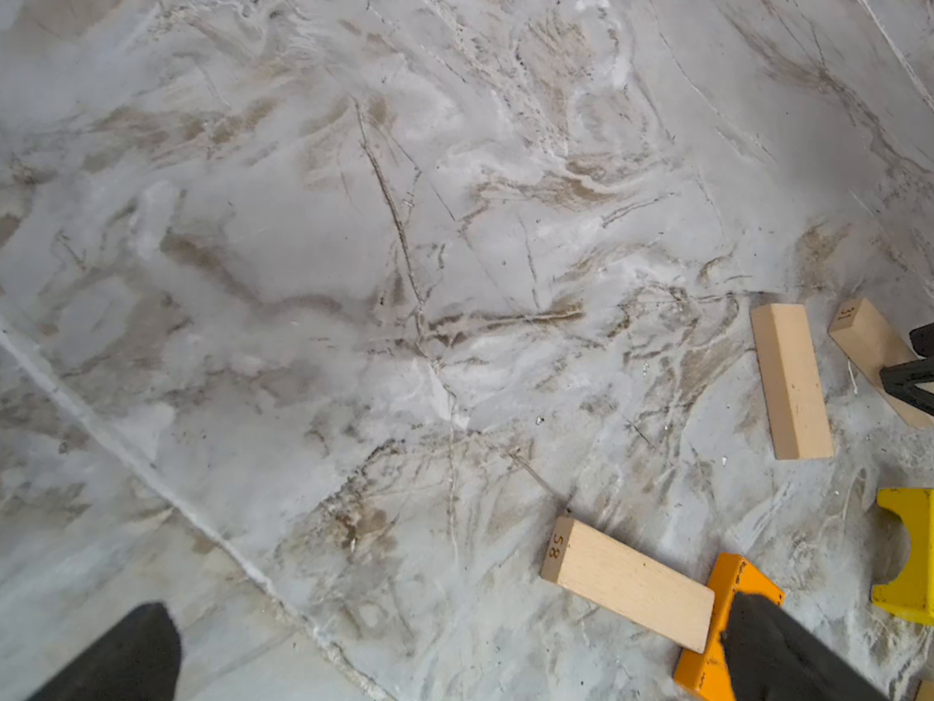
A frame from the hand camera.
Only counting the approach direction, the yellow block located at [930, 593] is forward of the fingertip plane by 122 mm.
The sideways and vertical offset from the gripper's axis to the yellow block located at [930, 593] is 231 mm right and 144 mm down.
